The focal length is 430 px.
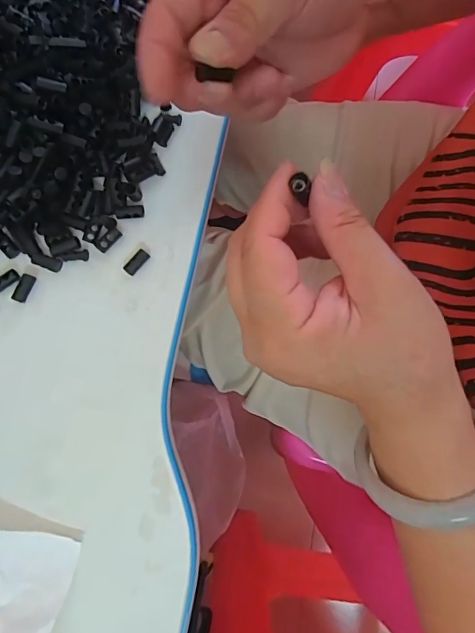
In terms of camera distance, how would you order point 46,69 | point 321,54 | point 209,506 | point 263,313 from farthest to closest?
point 209,506, point 46,69, point 321,54, point 263,313

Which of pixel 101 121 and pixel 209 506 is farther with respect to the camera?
pixel 209 506

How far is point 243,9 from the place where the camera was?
155 millimetres

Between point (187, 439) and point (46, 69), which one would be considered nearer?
point (46, 69)

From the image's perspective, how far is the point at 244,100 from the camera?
186mm

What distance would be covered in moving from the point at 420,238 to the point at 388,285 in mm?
147

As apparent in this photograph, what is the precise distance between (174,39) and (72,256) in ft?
0.551

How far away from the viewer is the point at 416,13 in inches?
8.50

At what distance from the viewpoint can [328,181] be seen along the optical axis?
16.6 centimetres

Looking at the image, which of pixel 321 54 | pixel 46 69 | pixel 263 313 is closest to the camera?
pixel 263 313

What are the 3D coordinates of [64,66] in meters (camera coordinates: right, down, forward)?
(-0.116, -0.170, 0.262)

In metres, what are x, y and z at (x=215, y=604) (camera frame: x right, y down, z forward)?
(-0.027, 0.395, 0.731)

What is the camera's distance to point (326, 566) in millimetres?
800

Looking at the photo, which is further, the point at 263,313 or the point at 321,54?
the point at 321,54

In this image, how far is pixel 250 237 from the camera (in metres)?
0.163

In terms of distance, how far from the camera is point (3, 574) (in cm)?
28.5

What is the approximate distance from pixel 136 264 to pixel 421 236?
0.194m

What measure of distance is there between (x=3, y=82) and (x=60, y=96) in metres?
0.034

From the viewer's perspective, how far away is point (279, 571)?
772mm

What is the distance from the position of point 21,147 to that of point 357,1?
0.707 feet

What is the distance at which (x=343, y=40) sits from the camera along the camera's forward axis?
0.186m

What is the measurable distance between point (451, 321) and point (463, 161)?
0.338ft

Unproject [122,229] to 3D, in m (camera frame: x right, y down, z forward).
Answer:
(-0.077, -0.064, 0.288)
